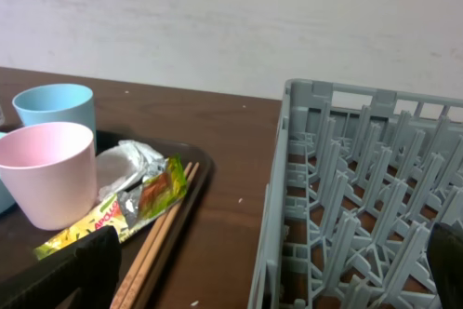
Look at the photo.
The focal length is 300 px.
Q: How far do the arm's fingertips sit from the pinkish-white cup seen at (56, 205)?
A: around 256 millimeters
